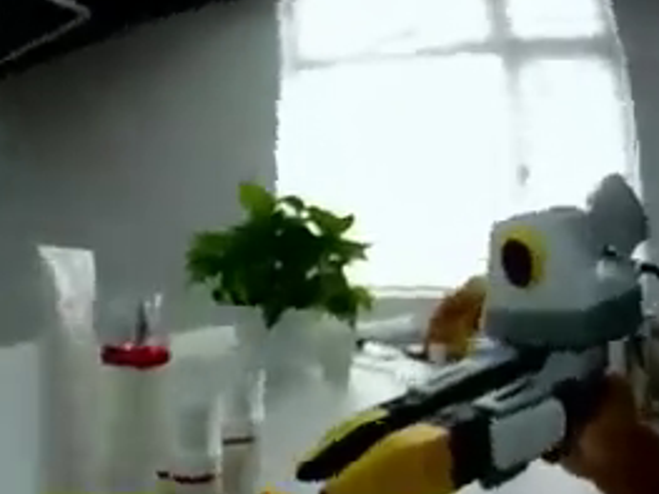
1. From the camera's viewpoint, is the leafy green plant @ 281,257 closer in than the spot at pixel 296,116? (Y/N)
Y.
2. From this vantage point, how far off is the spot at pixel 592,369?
21.0 centimetres.
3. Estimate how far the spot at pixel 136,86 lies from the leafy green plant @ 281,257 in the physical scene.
255.5 centimetres.
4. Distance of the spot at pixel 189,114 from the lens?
292.1 centimetres.
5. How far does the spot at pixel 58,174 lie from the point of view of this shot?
319.8 centimetres.
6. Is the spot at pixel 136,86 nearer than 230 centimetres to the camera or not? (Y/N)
N.
